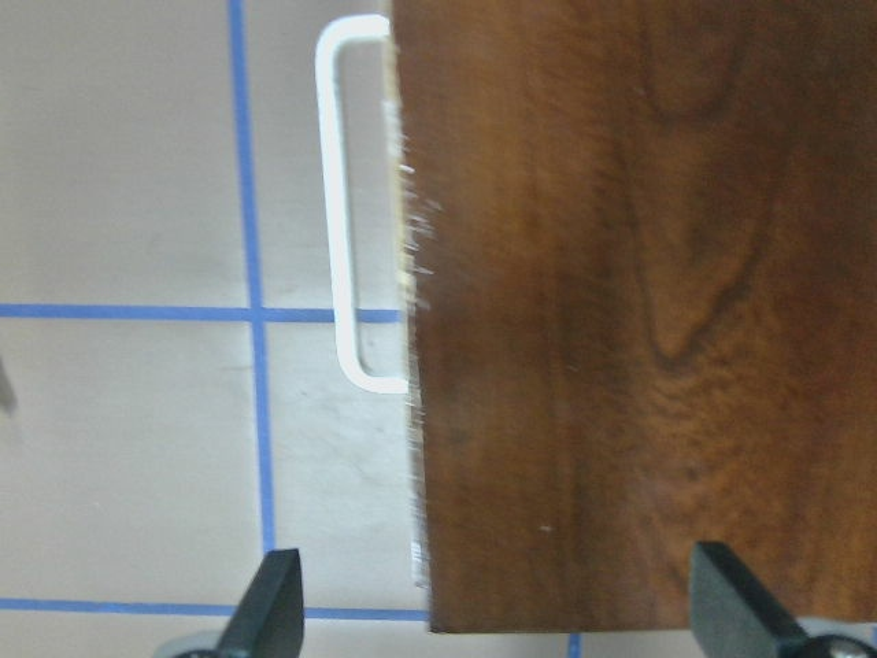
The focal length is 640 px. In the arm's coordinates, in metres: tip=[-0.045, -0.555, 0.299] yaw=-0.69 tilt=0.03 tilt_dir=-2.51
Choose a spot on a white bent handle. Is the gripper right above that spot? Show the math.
White bent handle: pixel (348, 30)
Spot straight below the gripper: (477, 444)
Offset right in the image ≈ -0.075 m
Offset up in the image ≈ 0.216 m
Image right, in the arm's axes = (cos(yaw), sin(yaw)) = (cos(-0.69), sin(-0.69)) = (0.771, -0.637)
Image up, in the arm's axes = (-sin(yaw), cos(yaw)) = (0.637, 0.771)
Move = offset right × image right + offset up × image up = -0.075 × (0.771, -0.637) + 0.216 × (0.637, 0.771) = (0.080, 0.214) m
New position = tip + move = (-0.045, -0.555) + (0.080, 0.214) = (0.035, -0.341) m
Distance to move = √(0.080² + 0.214²) = 0.228 m
Lined up (within 0.02 m)? 0.228 ≥ 0.02, so no
